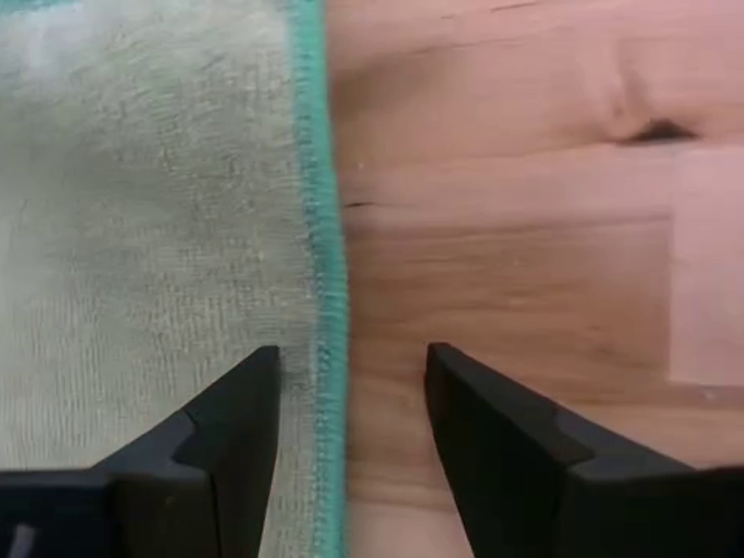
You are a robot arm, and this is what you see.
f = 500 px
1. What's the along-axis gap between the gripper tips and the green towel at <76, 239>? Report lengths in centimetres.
3.3 centimetres.
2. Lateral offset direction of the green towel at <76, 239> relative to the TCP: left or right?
Left.
